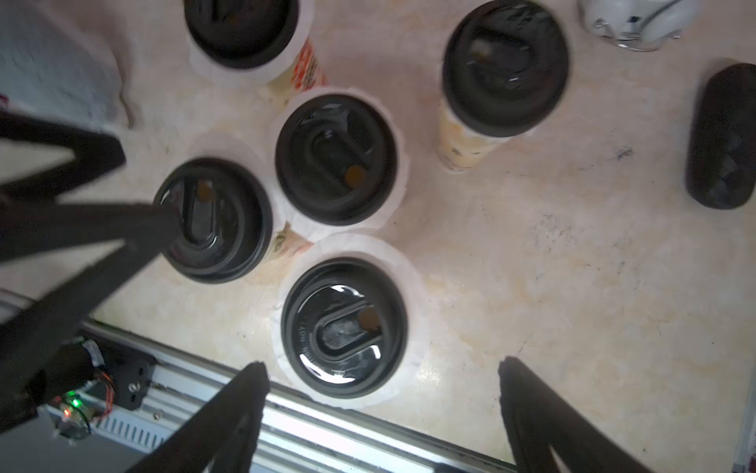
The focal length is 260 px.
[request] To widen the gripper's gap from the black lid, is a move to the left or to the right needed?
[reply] right
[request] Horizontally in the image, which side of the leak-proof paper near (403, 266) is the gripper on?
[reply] left
